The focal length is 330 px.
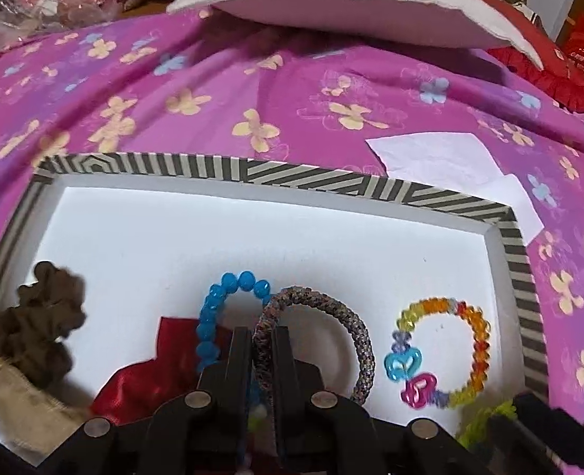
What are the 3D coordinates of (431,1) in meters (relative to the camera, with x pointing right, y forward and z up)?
(0.146, 0.240, 0.236)

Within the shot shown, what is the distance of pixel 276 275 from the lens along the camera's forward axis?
18.7cm

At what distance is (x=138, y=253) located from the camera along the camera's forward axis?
18.4cm

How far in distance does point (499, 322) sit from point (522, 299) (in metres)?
0.025

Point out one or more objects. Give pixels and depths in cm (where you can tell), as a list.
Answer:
- red satin bow (157,374): 13.1 cm
- braided bracelet (337,322)
- white cushion (347,5): 25.1 cm
- brown scrunchie (46,322): 13.7 cm
- pink flowered bedspread (316,110): 27.1 cm

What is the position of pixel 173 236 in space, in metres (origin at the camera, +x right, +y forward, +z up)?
(-0.073, 0.193, 0.001)

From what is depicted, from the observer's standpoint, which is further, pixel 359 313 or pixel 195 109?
pixel 195 109

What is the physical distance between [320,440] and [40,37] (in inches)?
27.55

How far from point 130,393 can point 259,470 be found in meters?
0.069

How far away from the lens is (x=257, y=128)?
0.247 metres

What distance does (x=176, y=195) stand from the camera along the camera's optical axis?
0.680 ft

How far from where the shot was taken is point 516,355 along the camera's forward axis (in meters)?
0.159

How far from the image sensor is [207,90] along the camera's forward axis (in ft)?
0.886

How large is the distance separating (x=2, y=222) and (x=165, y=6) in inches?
21.77

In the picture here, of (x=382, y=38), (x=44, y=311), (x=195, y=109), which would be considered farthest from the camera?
(x=382, y=38)

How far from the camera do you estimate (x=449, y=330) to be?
0.179m

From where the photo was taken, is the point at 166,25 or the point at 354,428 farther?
the point at 166,25

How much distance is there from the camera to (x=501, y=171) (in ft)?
0.868
